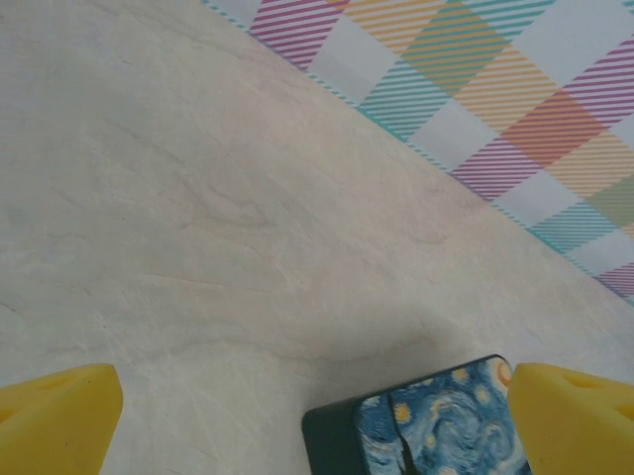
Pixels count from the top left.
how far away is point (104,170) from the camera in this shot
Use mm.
309
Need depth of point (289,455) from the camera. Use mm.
284
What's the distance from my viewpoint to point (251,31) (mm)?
497
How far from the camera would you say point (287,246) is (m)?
0.366
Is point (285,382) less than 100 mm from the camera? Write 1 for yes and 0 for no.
0
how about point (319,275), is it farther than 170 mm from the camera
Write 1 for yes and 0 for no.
1
